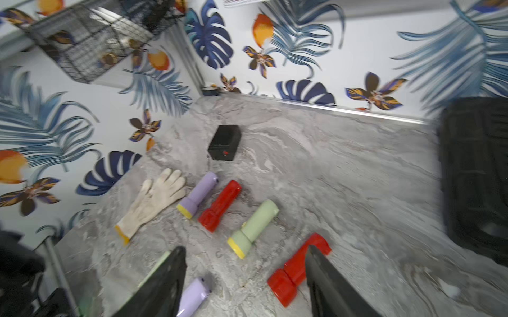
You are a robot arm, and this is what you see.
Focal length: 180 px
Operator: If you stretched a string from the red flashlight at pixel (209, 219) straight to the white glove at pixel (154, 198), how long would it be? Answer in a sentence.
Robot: The distance separating the red flashlight at pixel (209, 219) and the white glove at pixel (154, 198) is roughly 22.1 cm.
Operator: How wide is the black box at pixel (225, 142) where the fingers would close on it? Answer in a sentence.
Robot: The black box at pixel (225, 142) is approximately 7.8 cm in width.
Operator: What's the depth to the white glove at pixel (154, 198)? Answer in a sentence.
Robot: The distance from the camera to the white glove at pixel (154, 198) is 51.6 cm.
